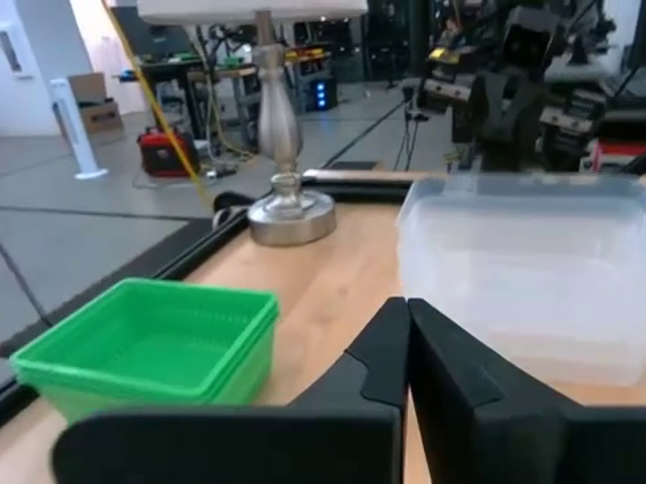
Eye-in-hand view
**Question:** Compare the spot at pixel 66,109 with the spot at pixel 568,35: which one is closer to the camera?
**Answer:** spot at pixel 568,35

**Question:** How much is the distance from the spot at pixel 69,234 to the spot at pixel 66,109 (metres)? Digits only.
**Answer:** 1.69

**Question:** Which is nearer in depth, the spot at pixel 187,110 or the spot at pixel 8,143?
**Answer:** spot at pixel 187,110

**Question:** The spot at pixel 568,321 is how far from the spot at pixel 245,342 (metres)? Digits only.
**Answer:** 0.23

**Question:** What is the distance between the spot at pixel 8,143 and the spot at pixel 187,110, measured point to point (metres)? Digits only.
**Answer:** 2.77

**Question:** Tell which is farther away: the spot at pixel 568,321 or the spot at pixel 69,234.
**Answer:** spot at pixel 69,234

